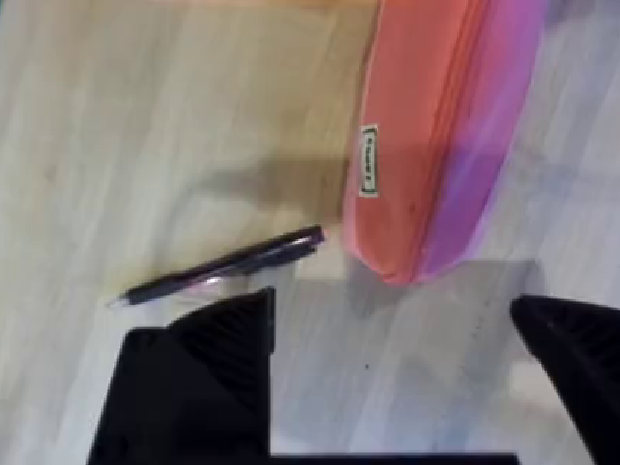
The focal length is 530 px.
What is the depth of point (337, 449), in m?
0.33
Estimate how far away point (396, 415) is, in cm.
32.7
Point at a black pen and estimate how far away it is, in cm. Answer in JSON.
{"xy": [223, 270], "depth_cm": 33.0}
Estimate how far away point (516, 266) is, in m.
0.32
